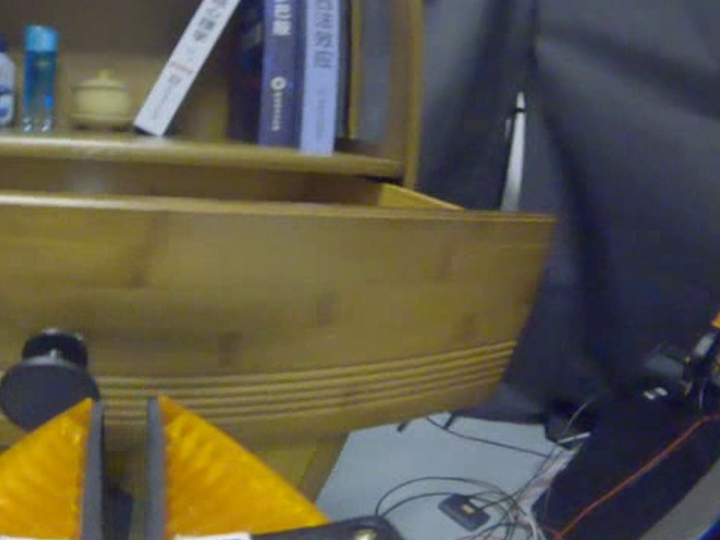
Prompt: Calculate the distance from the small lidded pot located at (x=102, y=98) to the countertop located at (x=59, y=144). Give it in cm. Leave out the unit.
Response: 24.6

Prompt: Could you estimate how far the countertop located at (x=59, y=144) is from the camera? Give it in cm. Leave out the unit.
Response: 27.8

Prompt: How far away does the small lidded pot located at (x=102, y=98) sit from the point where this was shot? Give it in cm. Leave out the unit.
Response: 47.3

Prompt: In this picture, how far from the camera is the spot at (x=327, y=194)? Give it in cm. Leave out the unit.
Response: 42.9

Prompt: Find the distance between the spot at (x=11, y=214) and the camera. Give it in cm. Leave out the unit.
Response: 13.4

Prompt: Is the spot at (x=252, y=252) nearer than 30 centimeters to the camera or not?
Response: Yes

